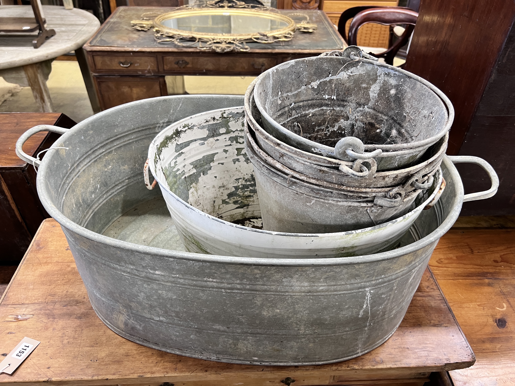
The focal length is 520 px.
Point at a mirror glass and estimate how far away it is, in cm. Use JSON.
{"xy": [224, 23], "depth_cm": 199.8}
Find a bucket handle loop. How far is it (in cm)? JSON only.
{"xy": [30, 135], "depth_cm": 105.3}
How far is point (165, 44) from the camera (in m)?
1.72
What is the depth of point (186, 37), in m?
1.76
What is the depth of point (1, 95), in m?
2.38
